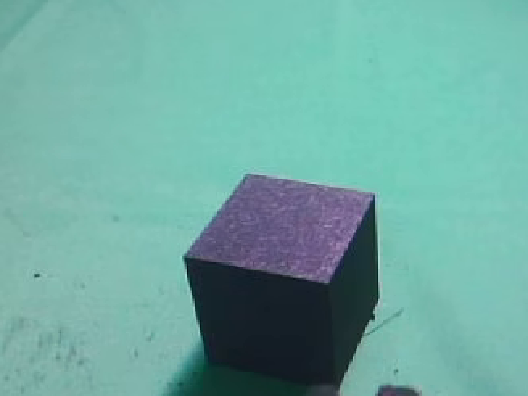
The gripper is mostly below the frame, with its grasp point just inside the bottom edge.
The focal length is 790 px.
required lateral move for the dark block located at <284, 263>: left
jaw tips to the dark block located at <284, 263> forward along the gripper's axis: 5.6 inches
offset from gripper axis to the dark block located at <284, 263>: 0.8 inches left, 2.2 inches down
